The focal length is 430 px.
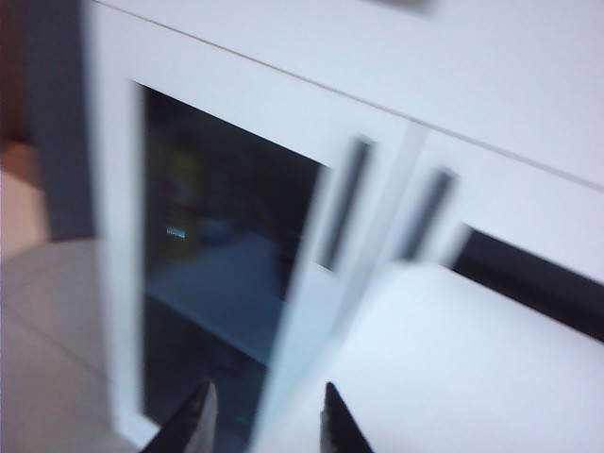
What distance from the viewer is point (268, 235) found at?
54.0 centimetres

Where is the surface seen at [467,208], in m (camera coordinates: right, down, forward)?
(0.139, -0.015, 0.373)

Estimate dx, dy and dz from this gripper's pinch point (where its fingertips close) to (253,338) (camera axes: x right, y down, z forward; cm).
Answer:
(-7.1, 13.1, 54.0)

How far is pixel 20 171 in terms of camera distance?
66.89 inches

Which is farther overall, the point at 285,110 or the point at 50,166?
the point at 50,166

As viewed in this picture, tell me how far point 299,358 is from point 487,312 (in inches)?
11.27

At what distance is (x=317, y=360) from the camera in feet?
1.79

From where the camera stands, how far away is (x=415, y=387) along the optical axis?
26.9cm

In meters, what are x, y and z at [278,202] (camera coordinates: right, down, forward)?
(-0.032, -0.026, 0.485)

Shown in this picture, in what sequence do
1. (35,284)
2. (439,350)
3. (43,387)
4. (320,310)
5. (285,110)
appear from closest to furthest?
(439,350), (285,110), (320,310), (43,387), (35,284)

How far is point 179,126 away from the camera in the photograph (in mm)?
503

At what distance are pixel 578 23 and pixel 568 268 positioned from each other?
0.19 m

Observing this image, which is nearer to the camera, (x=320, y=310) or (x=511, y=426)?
(x=511, y=426)

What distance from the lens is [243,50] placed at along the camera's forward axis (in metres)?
0.40

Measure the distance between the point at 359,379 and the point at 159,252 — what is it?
18.19 inches

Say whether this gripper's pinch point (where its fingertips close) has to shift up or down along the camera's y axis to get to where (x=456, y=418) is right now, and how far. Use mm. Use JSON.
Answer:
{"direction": "down", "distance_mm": 77}

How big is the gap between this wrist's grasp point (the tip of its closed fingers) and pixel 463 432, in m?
0.20

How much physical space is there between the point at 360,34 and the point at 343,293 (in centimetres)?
26.3

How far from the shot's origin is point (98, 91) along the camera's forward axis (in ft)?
1.62

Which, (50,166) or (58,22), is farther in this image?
(50,166)

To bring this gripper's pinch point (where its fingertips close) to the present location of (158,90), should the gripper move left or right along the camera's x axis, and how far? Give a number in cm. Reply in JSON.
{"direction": "left", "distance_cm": 15.1}

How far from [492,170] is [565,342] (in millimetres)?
144

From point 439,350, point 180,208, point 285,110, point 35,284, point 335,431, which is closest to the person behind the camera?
point 335,431

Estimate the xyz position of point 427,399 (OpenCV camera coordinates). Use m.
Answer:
(0.073, 0.106, 0.263)

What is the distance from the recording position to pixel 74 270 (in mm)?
1345

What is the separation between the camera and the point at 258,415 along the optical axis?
72.4 cm

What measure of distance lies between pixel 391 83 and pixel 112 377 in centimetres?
79.3
